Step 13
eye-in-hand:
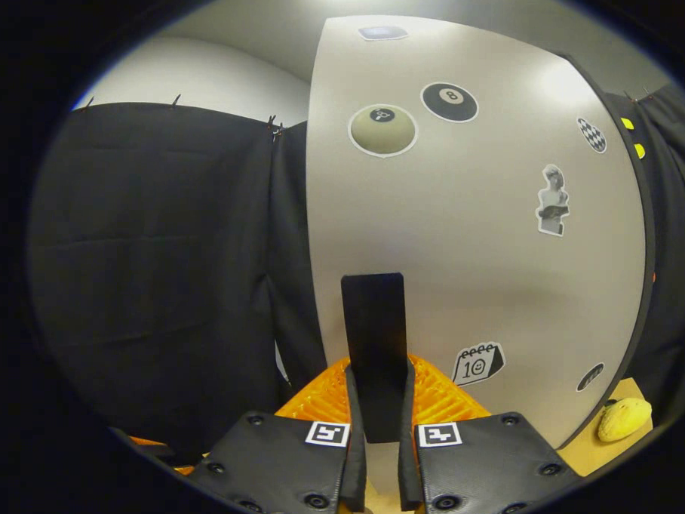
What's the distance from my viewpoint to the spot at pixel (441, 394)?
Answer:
87 mm
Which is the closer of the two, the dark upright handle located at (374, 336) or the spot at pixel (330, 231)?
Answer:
the dark upright handle located at (374, 336)
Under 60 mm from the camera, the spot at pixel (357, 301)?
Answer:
no
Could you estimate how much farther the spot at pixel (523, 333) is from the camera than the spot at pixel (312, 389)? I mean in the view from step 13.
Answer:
39 mm
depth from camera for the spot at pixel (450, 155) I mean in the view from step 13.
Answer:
142 mm
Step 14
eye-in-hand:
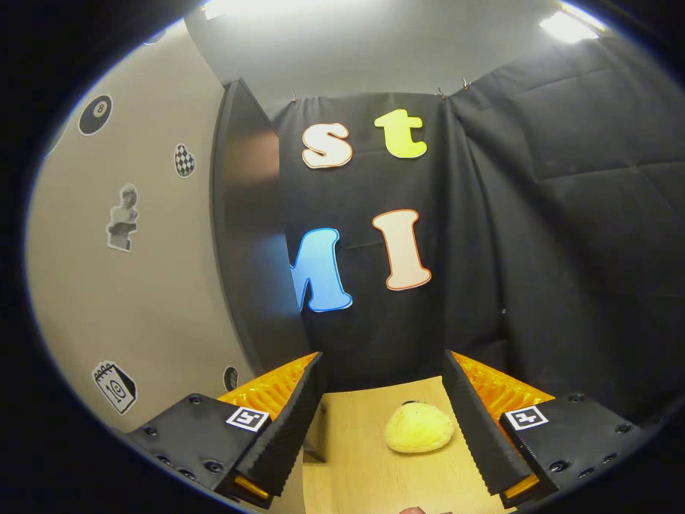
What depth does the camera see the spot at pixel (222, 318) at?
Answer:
277 mm
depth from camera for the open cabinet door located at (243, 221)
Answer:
362 mm
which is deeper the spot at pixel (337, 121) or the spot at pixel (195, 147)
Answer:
the spot at pixel (337, 121)
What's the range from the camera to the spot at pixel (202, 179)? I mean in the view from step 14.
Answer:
263 mm
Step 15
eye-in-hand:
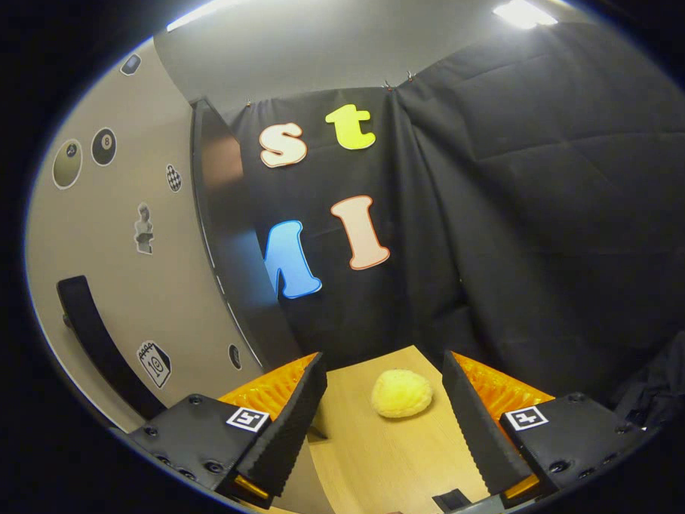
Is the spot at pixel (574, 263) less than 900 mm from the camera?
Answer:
yes
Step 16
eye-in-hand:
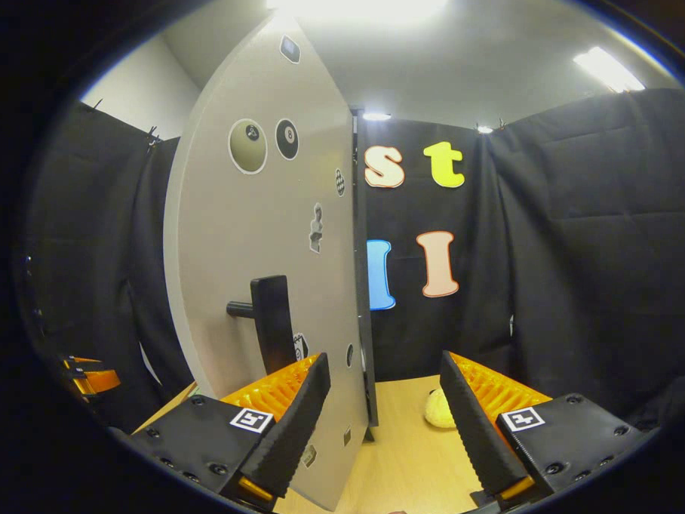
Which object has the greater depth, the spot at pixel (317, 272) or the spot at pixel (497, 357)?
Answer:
the spot at pixel (497, 357)
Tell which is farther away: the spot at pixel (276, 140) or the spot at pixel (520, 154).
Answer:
the spot at pixel (520, 154)
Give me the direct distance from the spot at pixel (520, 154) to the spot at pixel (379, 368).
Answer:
1232 mm
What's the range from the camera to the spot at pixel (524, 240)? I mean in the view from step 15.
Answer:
569 mm
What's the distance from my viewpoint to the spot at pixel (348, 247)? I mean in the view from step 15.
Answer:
892 mm
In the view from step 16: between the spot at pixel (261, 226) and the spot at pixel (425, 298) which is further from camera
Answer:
the spot at pixel (425, 298)
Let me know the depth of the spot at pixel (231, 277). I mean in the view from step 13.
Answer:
604 mm
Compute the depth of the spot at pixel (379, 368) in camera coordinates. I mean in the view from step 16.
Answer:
905 mm
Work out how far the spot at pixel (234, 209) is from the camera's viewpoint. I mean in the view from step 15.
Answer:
508 mm
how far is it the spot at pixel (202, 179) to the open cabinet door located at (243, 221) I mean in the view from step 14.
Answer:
113 mm
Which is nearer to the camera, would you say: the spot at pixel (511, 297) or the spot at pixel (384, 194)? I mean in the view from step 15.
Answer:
the spot at pixel (511, 297)
